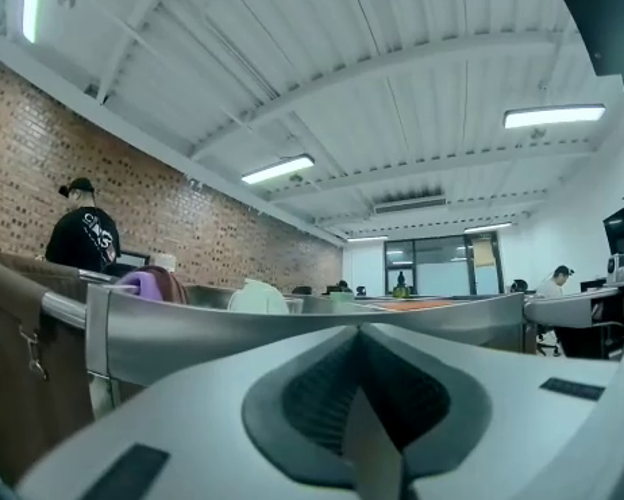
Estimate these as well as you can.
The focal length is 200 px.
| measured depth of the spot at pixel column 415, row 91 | 178.3 cm |
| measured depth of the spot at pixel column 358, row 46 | 137.5 cm |
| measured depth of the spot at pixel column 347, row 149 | 312.6 cm |
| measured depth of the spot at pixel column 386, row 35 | 117.5 cm |
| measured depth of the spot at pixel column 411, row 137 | 260.7 cm |
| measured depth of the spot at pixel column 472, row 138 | 229.9 cm |
